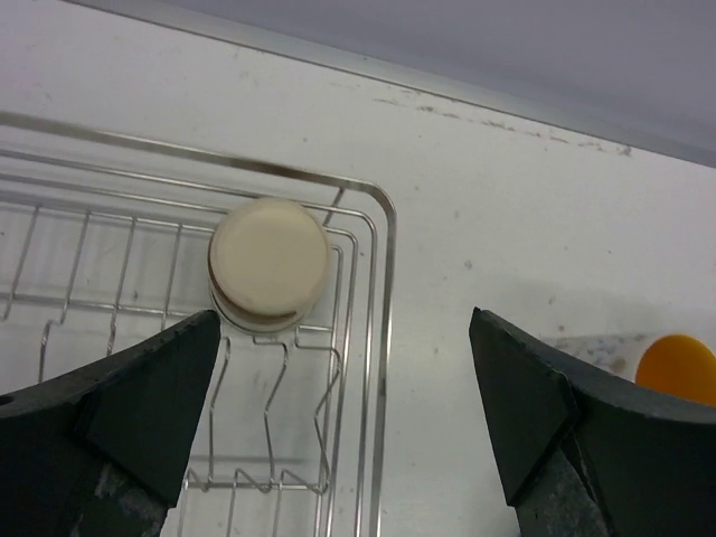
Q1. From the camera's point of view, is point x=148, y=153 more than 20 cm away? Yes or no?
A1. yes

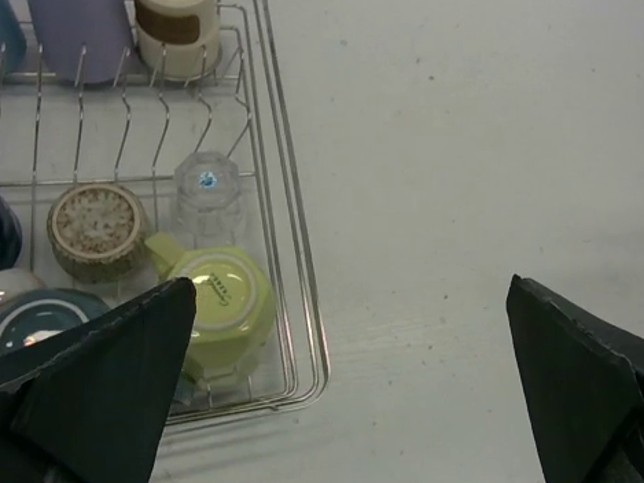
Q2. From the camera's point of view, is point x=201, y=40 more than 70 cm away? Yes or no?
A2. no

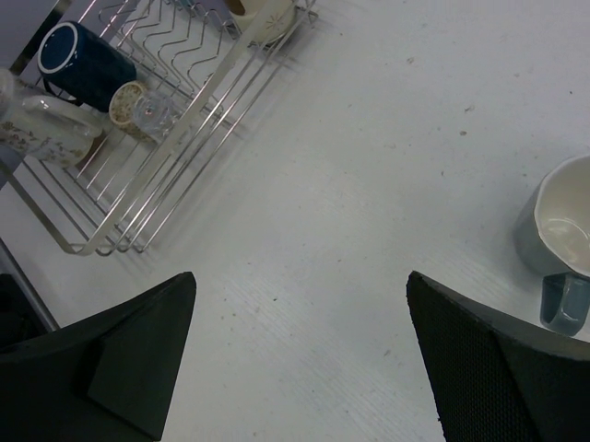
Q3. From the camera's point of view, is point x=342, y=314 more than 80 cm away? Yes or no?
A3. no

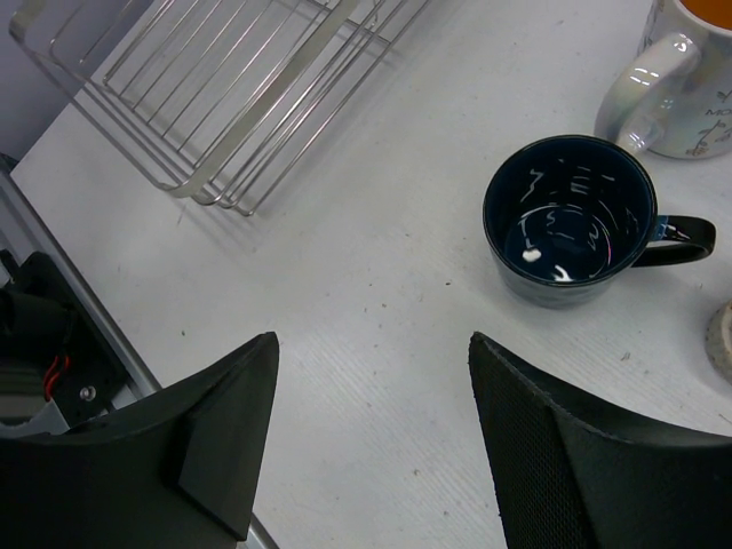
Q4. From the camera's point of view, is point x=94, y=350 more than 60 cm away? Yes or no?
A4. no

